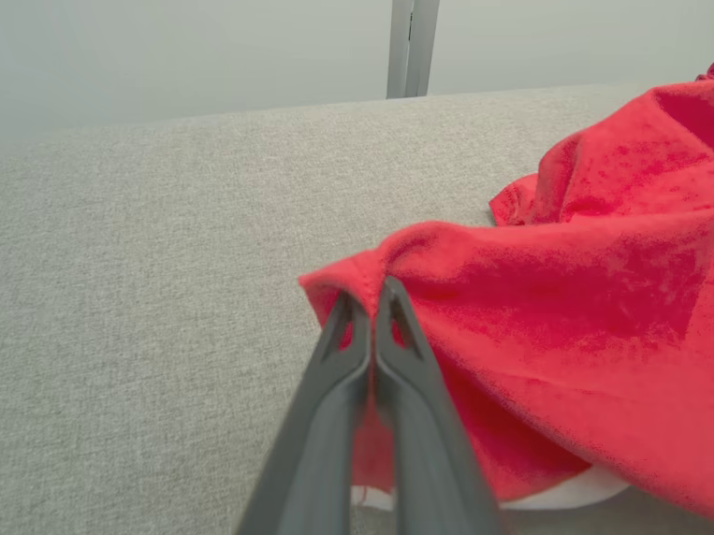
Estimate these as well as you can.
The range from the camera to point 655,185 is 177 mm.
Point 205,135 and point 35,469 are 271 mm apart.
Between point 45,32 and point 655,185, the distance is 683 mm.
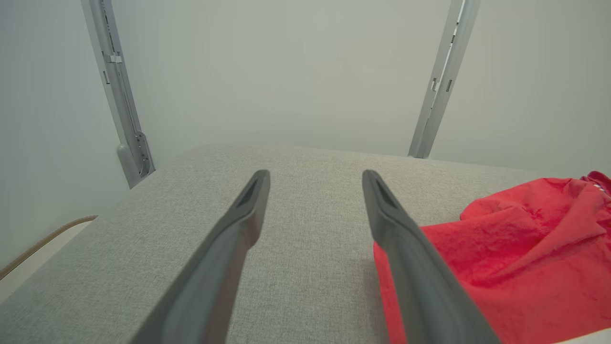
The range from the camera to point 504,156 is 769 mm.
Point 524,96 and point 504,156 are 203 mm apart.
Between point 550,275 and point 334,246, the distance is 198 mm.
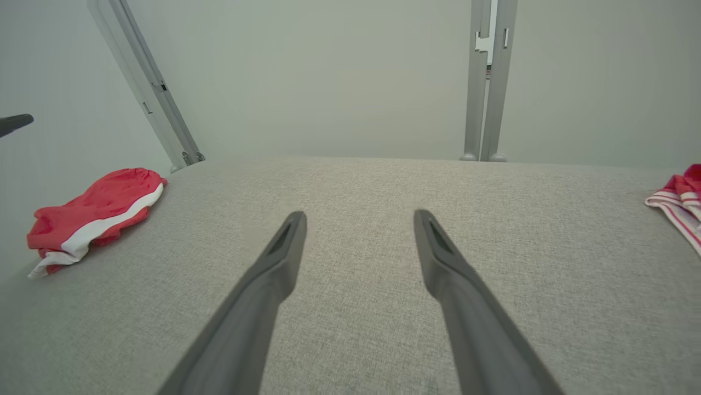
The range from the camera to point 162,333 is 222 mm.
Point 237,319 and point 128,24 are 1108 mm apart.
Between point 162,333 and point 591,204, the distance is 409 mm.
